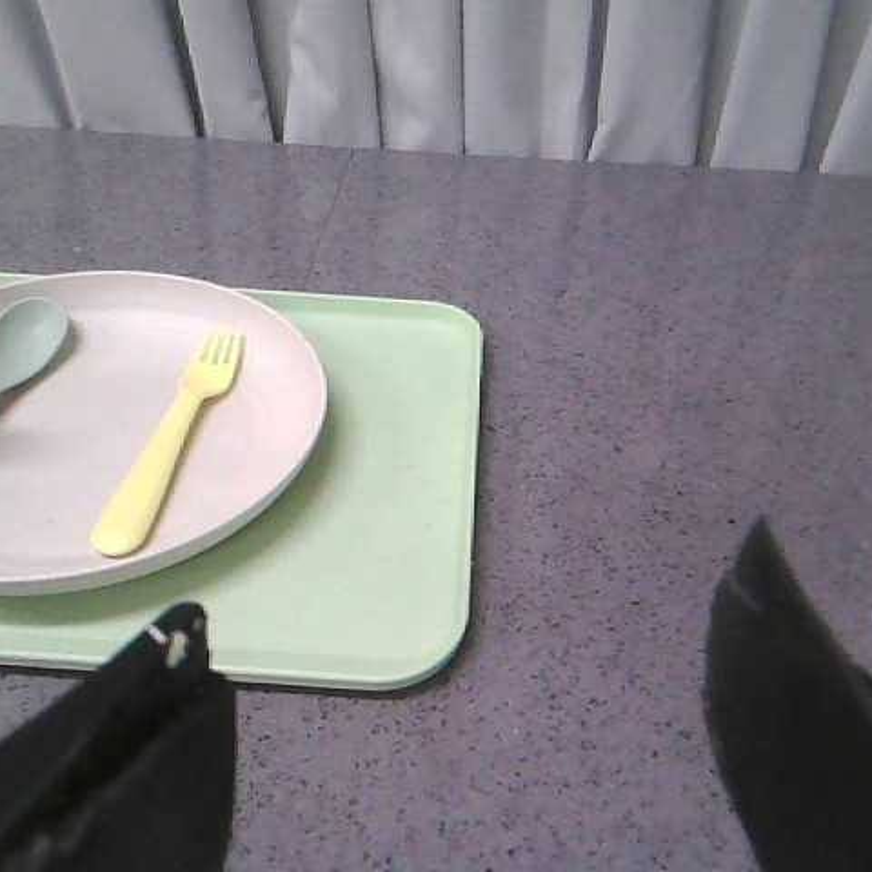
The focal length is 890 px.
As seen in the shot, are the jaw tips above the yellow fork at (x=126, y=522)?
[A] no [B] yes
A

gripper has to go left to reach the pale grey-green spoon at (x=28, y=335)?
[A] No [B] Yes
B

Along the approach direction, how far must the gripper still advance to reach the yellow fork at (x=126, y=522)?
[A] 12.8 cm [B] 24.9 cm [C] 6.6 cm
B

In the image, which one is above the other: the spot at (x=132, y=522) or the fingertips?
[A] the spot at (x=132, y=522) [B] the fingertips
A

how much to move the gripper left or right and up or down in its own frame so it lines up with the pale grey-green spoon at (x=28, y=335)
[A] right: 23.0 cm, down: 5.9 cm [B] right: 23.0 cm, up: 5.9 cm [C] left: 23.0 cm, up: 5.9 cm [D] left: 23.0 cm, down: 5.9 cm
D

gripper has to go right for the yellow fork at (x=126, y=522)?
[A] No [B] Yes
A

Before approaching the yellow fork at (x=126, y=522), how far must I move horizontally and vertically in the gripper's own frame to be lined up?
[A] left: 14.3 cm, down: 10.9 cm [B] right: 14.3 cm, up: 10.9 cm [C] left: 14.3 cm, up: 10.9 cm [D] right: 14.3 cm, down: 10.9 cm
A

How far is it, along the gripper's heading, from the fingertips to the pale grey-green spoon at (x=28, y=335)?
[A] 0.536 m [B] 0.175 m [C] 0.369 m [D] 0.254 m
C

